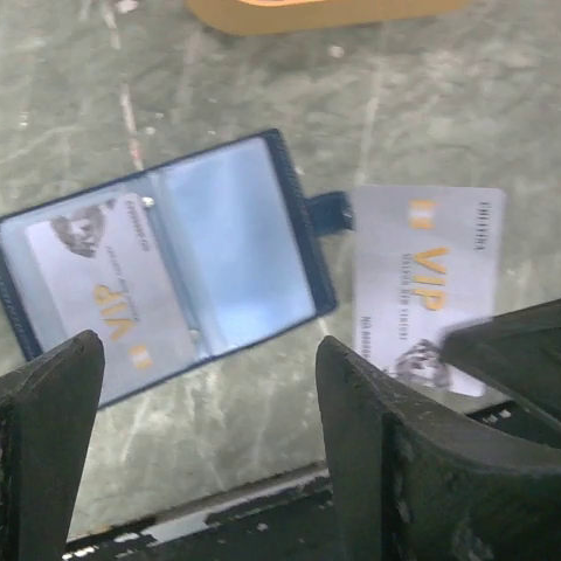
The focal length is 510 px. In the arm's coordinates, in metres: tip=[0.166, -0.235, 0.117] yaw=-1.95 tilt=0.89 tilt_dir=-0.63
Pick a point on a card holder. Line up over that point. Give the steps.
Card holder: at (166, 260)
Going straight down, the gripper lands at: (156, 311)
Error right in the picture ≈ 0.005 m
Error up in the picture ≈ 0.026 m
Picture right, in the arm's axes = (cos(yaw), sin(yaw)) = (cos(-1.95), sin(-1.95)) = (-0.370, -0.929)
Picture up, in the arm's axes = (-sin(yaw), cos(yaw)) = (0.929, -0.370)
Move = error right * picture right + error up * picture up = 0.005 * (-0.370, -0.929) + 0.026 * (0.929, -0.370) = (0.022, -0.014) m
New position = tip + move = (0.166, -0.235) + (0.022, -0.014) = (0.188, -0.249) m
Distance to move = sqrt(0.022^2 + (-0.014)^2) = 0.026 m
Already lined up (within 0.02 m)? 0.026 >= 0.02, so no
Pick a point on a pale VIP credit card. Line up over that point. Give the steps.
Pale VIP credit card: at (428, 228)
Going straight down, the gripper lands at: (156, 311)
Error right in the picture ≈ 0.090 m
Error up in the picture ≈ 0.038 m
Picture right, in the arm's axes = (cos(yaw), sin(yaw)) = (cos(-1.95), sin(-1.95)) = (-0.370, -0.929)
Picture up, in the arm's axes = (-sin(yaw), cos(yaw)) = (0.929, -0.370)
Move = error right * picture right + error up * picture up = 0.090 * (-0.370, -0.929) + 0.038 * (0.929, -0.370) = (0.002, -0.098) m
New position = tip + move = (0.166, -0.235) + (0.002, -0.098) = (0.168, -0.333) m
Distance to move = sqrt(0.002^2 + (-0.098)^2) = 0.098 m
Already lined up (within 0.02 m)? 0.098 >= 0.02, so no
